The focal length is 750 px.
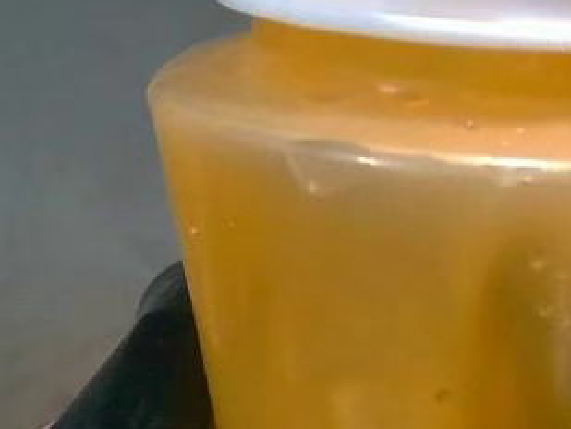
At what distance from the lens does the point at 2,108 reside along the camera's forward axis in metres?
0.378

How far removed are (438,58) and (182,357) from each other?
0.033 metres

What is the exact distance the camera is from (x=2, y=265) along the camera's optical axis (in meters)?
0.452

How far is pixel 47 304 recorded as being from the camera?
0.511m

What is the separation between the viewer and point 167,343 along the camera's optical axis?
0.066 meters

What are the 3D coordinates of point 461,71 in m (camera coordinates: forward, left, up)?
(0.059, -0.014, 0.011)

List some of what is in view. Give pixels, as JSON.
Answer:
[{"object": "orange squeeze bottle", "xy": [429, 341]}]

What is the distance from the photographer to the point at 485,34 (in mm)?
56

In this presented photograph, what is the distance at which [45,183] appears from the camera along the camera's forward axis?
435mm

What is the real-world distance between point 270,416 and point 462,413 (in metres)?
0.015

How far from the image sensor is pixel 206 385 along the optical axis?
0.211ft

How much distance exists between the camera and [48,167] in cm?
42.8

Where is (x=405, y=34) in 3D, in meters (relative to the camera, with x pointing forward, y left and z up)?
(0.057, -0.009, 0.014)
